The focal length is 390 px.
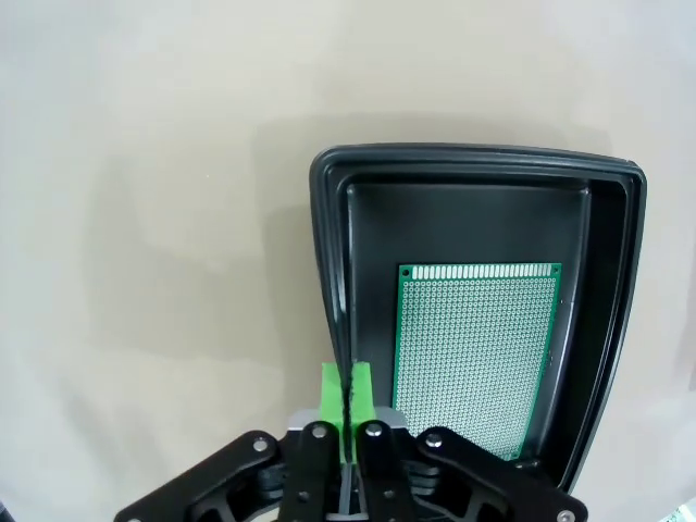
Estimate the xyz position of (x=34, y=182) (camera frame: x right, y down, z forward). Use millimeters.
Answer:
(-152, -41, 143)

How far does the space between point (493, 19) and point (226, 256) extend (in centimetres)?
15.7

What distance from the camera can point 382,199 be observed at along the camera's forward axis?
153 millimetres

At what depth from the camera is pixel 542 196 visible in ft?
0.490

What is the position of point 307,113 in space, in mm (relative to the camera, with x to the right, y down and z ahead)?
(-17, -61, 148)

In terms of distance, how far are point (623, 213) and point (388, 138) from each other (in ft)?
0.348

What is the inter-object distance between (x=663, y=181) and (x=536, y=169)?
4.73 inches

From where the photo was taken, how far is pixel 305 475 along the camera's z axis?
0.088 m

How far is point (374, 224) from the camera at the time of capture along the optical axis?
15.6 centimetres

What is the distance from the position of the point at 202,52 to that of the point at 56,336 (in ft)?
0.519

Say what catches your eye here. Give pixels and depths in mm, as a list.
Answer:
- BCB (475, 360): 168 mm

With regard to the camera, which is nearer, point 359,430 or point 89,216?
point 359,430

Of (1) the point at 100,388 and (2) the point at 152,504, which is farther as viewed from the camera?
(1) the point at 100,388

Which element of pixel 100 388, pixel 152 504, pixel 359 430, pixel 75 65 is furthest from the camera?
pixel 100 388

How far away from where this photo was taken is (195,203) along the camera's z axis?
153 mm

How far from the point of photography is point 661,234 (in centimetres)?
17.2

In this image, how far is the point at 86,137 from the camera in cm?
14.1

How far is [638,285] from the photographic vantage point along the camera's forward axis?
17.9 cm
